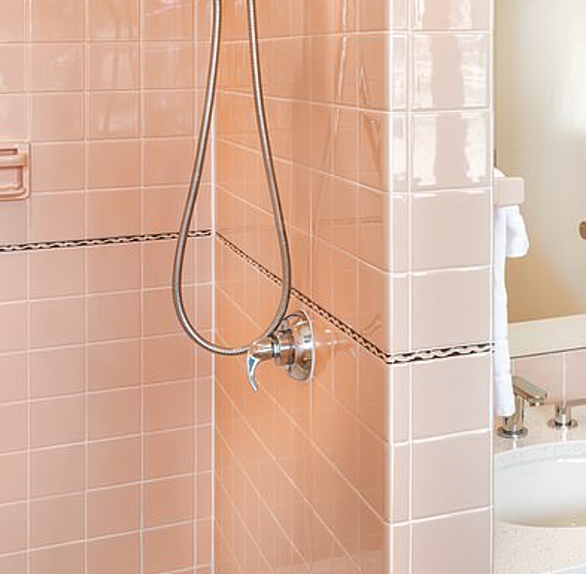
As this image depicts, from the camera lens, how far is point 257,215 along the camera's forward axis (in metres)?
1.87

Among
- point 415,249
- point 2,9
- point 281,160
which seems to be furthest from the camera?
point 2,9

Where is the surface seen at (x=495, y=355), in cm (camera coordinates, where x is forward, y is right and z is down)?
(143, 30, 10)

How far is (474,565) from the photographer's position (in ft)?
4.51

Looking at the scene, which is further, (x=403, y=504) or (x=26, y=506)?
(x=26, y=506)

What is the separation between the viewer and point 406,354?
1297 millimetres

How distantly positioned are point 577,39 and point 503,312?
0.76 meters

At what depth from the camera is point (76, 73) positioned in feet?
6.93

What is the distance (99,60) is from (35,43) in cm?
14

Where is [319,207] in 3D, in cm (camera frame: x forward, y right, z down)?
(151, 4, -12)

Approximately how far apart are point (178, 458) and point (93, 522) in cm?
24

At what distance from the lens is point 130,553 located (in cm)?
233

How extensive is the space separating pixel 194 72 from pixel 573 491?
1.20m

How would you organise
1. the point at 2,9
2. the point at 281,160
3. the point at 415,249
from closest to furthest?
the point at 415,249, the point at 281,160, the point at 2,9

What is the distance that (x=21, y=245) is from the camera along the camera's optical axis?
6.99 ft

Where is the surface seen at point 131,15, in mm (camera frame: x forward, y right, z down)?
(2140, -355, -598)

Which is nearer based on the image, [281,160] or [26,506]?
[281,160]

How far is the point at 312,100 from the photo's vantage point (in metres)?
1.52

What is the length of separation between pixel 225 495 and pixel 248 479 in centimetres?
24

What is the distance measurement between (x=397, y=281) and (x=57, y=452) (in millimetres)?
1222

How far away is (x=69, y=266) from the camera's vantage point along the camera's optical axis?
2.17m

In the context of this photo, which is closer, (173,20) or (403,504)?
(403,504)

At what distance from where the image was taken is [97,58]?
2.13 metres
